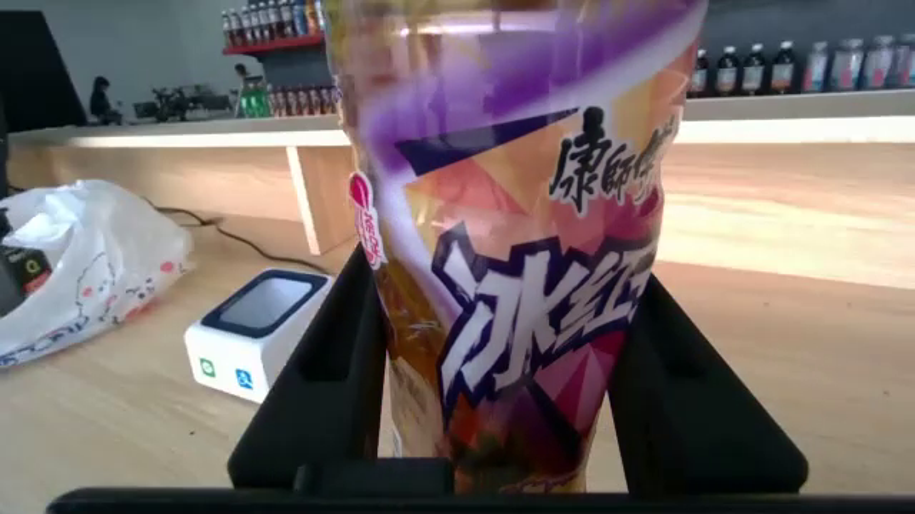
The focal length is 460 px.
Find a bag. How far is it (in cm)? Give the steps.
Location: (116, 247)
Opposite edges: (57, 189), (104, 329)
Apparent size = sqrt((104 - 57)**2 + (329 - 189)**2) = 148 px
Physical size ~ 17.6 cm
Distance = focal length * physical size / apparent size = 460 * 17.6 / 148 = 54.7 cm
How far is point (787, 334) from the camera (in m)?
0.408
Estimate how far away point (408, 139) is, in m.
0.068
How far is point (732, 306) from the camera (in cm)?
45.2
